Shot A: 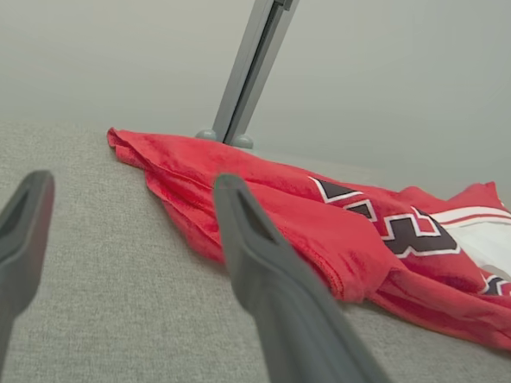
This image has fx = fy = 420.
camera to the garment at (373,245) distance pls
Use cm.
30.0 cm
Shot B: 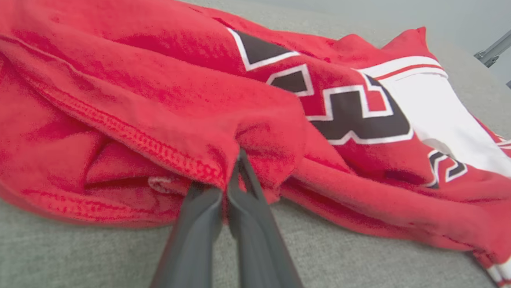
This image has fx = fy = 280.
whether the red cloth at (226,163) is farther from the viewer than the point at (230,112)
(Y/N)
N
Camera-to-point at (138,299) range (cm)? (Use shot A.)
24.2 cm
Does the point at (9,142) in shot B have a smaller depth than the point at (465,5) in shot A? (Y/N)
Y
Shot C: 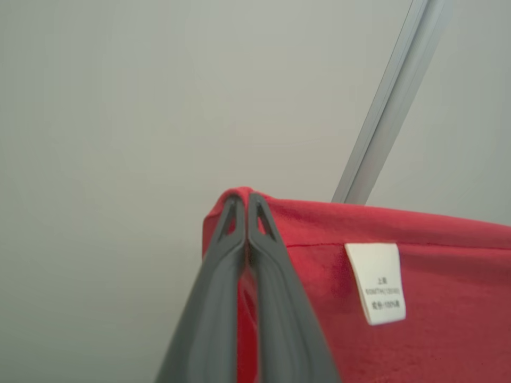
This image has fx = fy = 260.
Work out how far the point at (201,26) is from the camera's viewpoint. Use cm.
32.7 cm
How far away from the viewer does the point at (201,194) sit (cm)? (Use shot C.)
41.5 cm
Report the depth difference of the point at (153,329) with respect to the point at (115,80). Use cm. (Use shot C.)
16.8 cm
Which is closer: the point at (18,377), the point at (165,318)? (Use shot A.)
the point at (18,377)
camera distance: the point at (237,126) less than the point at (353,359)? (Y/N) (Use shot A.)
N
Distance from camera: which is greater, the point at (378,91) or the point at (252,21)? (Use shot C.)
the point at (378,91)
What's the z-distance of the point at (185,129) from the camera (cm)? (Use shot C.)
37.2 cm
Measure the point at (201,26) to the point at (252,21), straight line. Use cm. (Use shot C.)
6.6 cm
